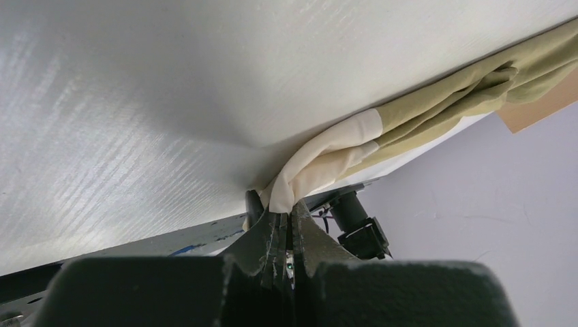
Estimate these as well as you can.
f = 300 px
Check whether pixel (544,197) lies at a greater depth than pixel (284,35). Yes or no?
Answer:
Yes
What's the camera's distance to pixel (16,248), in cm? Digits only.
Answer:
9.2
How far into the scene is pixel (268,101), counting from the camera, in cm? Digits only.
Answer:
8.9
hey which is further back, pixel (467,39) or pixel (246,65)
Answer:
pixel (467,39)
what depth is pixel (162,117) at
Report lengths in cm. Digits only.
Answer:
7.0
